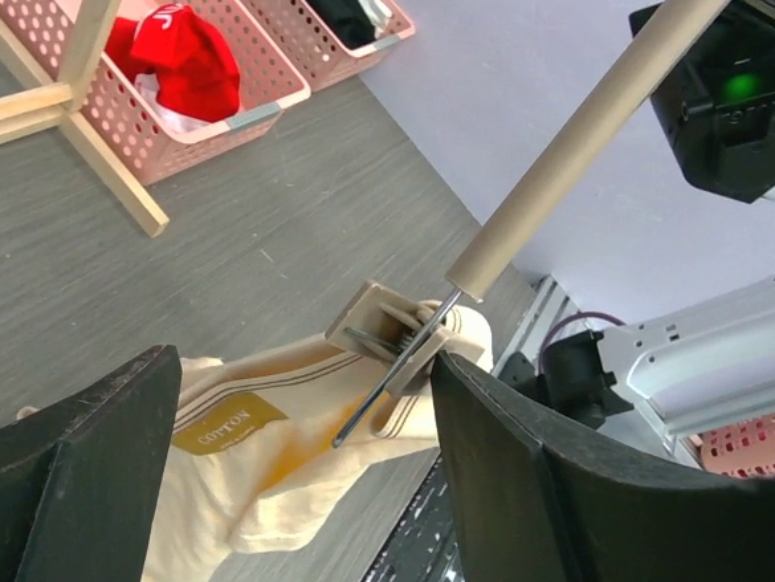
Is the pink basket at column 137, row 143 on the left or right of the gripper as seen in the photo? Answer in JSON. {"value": "left"}
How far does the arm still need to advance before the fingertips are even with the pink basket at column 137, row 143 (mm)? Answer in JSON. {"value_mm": 333}
